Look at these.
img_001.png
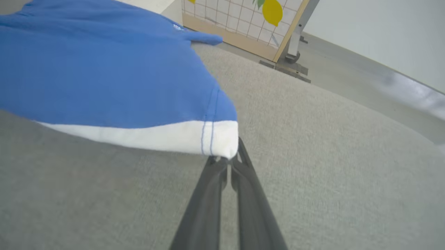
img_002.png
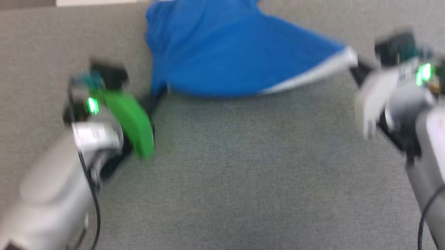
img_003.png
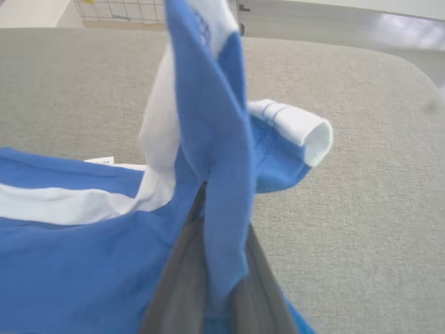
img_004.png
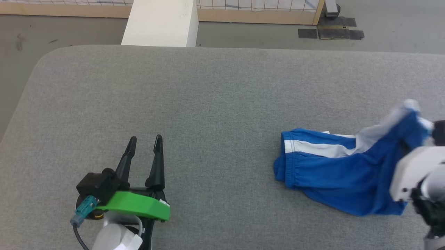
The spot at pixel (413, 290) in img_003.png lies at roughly 19.5 cm from the camera.
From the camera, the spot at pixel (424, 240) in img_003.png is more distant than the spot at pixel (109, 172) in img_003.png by 3.4 cm.
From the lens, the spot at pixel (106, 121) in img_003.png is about 22.6 cm away.
